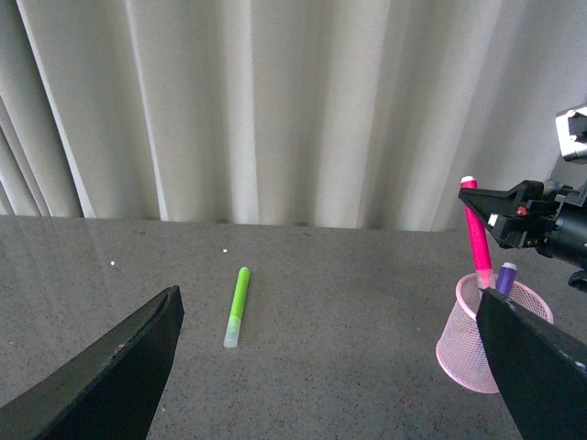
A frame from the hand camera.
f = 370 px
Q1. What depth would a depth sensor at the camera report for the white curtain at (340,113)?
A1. 55.6cm

